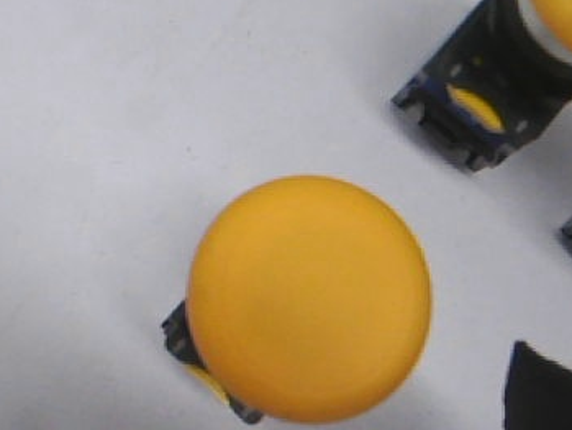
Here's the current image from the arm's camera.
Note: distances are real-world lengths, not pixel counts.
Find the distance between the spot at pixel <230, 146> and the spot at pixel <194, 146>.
0.009m
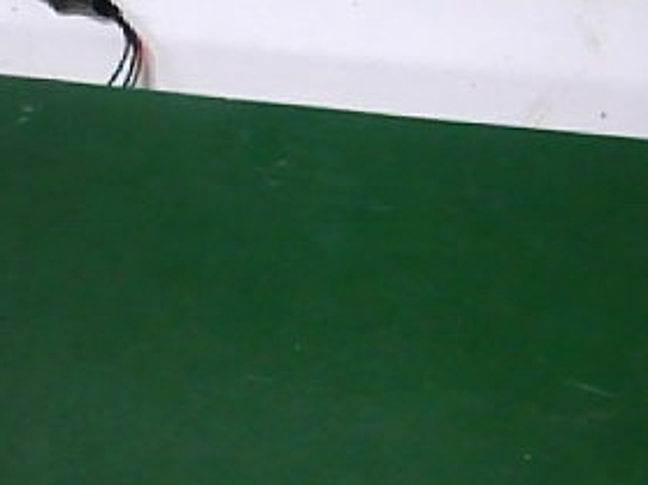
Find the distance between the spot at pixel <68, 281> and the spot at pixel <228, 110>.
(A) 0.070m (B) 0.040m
A
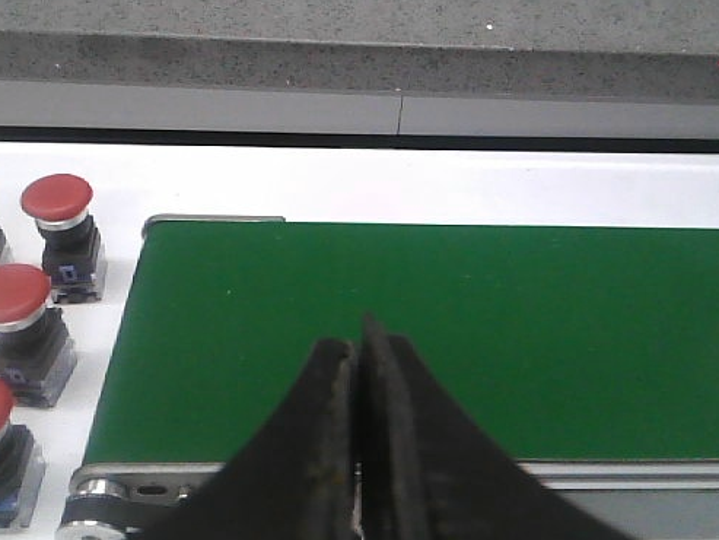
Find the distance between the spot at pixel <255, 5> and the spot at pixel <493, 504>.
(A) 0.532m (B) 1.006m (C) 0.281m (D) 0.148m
A
